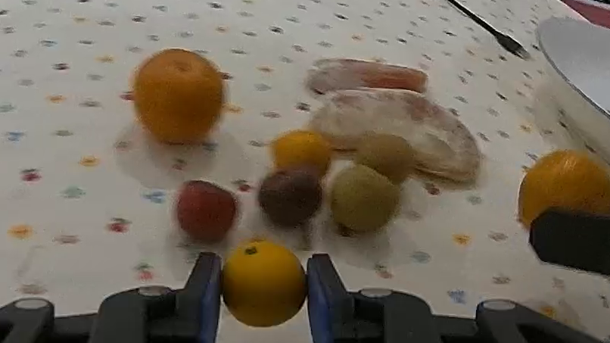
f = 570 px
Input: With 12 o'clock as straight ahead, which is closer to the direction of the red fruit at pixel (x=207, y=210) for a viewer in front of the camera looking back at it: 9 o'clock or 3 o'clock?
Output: 3 o'clock
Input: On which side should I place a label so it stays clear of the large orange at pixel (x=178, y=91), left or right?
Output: right
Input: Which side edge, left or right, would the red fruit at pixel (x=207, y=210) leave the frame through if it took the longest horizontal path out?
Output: right
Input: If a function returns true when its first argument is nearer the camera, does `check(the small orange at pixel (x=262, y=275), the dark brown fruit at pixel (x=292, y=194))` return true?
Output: yes
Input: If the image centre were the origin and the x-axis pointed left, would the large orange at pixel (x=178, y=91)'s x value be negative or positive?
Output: positive
